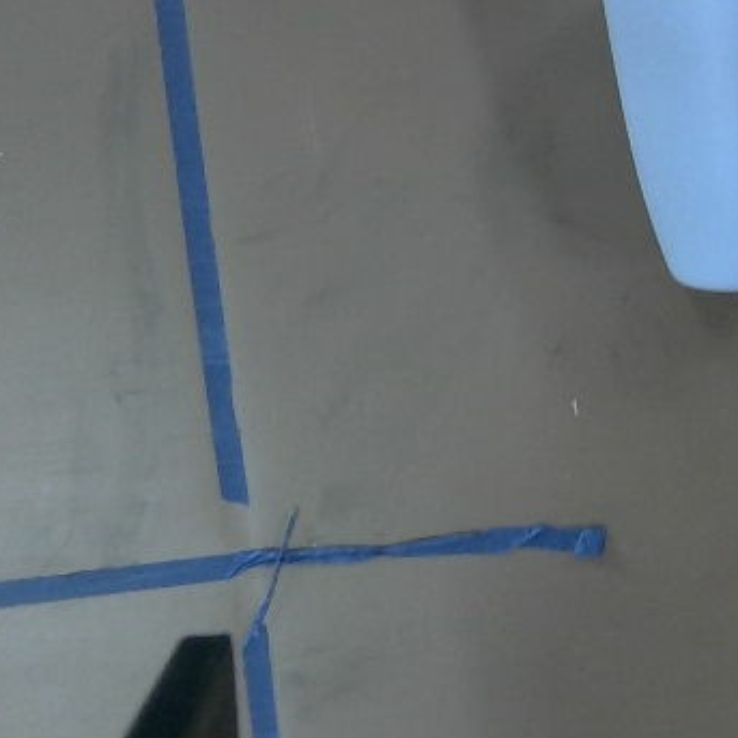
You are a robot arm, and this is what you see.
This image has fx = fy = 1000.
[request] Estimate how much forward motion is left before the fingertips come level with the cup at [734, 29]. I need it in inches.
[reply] I'd say 5.5in.
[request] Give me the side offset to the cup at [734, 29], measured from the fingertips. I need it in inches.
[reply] Just about 2.6in to the right.
